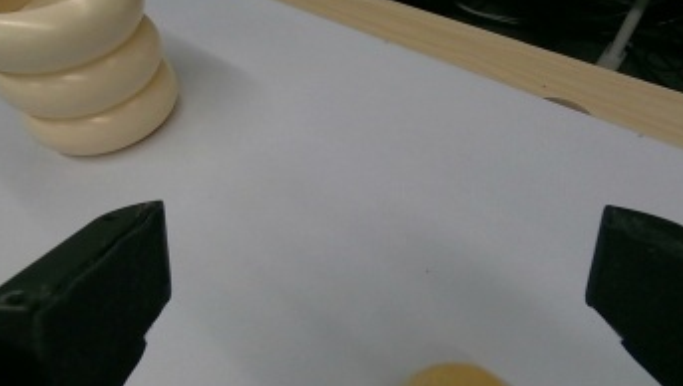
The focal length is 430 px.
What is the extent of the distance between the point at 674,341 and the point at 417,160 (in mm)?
212

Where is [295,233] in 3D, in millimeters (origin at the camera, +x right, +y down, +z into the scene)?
(-26, 23, 244)

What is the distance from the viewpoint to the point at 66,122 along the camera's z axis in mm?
261

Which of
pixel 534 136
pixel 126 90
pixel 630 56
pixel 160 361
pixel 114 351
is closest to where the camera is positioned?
pixel 114 351

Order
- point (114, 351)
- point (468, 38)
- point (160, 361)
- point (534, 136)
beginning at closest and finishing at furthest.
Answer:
point (114, 351)
point (160, 361)
point (534, 136)
point (468, 38)

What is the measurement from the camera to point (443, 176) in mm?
267

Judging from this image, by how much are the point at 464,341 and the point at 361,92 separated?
19.1 centimetres

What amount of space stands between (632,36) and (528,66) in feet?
4.846

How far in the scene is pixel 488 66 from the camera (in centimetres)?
37.0

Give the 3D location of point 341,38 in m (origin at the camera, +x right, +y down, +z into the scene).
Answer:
(0.000, -0.132, 0.368)

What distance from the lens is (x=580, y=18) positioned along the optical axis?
1.568 meters

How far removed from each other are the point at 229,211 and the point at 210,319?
66 mm

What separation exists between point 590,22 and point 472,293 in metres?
1.707

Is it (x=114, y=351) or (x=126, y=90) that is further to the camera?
(x=126, y=90)

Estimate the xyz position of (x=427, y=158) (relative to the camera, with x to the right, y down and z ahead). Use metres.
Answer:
(0.055, -0.022, 0.277)

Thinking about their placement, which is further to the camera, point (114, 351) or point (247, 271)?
point (247, 271)

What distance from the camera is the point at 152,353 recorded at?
8.02 inches

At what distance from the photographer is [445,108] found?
307mm

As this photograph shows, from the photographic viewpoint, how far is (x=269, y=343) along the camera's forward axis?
205mm

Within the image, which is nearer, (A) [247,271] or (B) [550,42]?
(A) [247,271]

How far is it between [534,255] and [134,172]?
9.68 inches

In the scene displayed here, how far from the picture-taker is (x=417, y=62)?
1.125 feet

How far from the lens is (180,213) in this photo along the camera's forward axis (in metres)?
0.256
